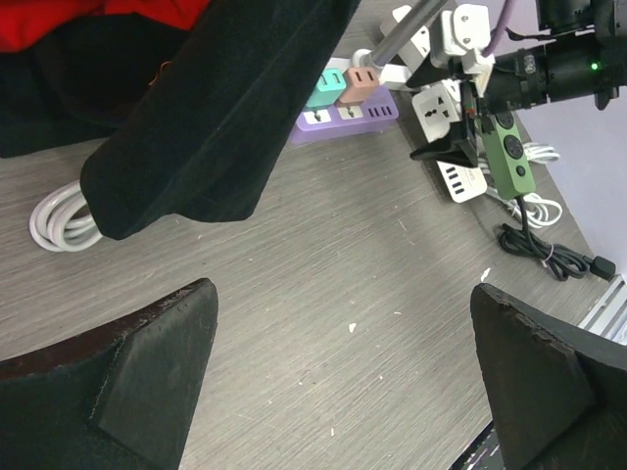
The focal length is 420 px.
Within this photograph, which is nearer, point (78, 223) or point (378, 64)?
point (78, 223)

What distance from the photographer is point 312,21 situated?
0.465 feet

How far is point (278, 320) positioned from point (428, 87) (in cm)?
38.2

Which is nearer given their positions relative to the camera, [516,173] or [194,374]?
[194,374]

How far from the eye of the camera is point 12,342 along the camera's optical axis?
32.9cm

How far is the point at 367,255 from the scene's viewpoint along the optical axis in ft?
1.621

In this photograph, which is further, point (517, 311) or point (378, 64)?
point (378, 64)

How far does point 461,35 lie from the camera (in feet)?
1.098

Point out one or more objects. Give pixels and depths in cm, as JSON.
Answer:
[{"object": "purple strip", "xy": [346, 110], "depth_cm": 50.7}, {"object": "table", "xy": [344, 294], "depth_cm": 46.4}]

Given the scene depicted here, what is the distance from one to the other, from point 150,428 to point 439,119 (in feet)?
1.757

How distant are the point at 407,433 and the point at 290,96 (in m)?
0.396

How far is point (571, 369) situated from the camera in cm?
7.6

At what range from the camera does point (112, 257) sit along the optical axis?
0.376 meters

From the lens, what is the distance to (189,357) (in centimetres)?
12.4

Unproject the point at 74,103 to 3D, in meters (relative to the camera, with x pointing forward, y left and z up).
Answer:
(0.314, 0.168, 0.094)

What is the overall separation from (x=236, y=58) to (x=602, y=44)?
0.357 metres

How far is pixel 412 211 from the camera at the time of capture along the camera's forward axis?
1.792ft

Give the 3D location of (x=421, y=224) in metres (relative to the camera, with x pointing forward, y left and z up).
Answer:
(0.546, -0.143, 0.014)
